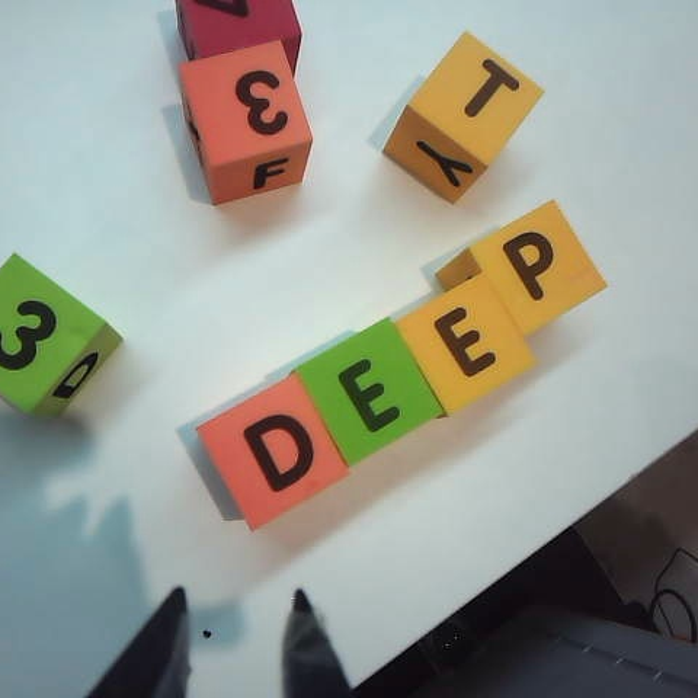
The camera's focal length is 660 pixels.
what's the forward distance to the dark red block at x=240, y=23 from the fingertips along the tool axis
Roughly is fine. Don't use digits.
=> twenty-eight centimetres
From where this photo was taken, how far away is the loose green block at x=31, y=335? Roughly is fine. Don't use digits.
=> twenty-eight centimetres
lateral delta fingertips to the loose green block at x=31, y=335
Roughly is fine. Don't use digits.
=> left eleven centimetres
What is the up/down distance the TCP must travel in the tool frame to align with the dark red block at x=240, y=23? Roughly is fine. Don't use digits.
=> up six centimetres
